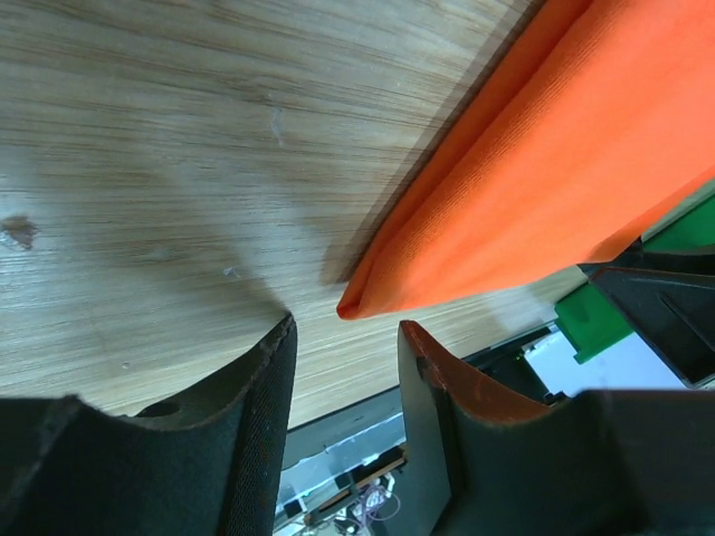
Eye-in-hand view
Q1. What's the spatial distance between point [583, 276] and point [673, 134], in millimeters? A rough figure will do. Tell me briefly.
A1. approx 277 mm

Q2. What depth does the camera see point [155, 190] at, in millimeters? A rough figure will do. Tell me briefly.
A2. Depth: 75 mm.

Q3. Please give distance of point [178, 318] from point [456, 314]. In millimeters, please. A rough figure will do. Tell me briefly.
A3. Around 185 mm.

